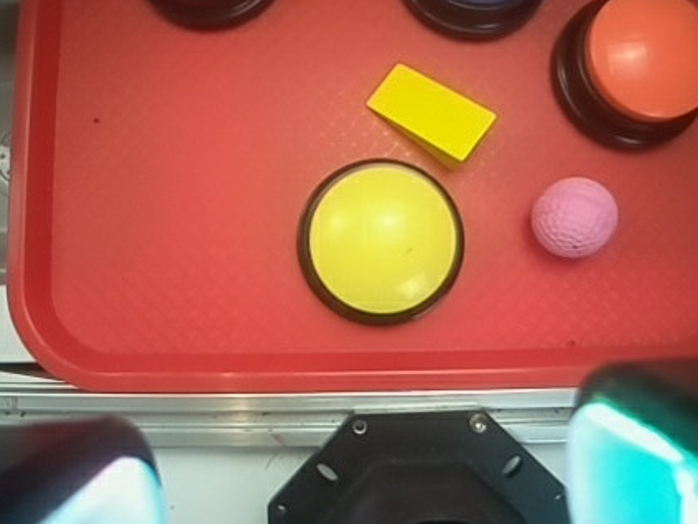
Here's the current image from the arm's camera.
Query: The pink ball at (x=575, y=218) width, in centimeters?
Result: ~4.0 centimeters
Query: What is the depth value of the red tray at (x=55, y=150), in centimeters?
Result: ~29.6 centimeters
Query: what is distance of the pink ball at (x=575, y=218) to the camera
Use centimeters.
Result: ~25.4 centimeters
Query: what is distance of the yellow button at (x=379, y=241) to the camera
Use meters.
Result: ~0.256 meters
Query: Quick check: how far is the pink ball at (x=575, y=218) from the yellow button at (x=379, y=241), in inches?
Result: ~3.6 inches
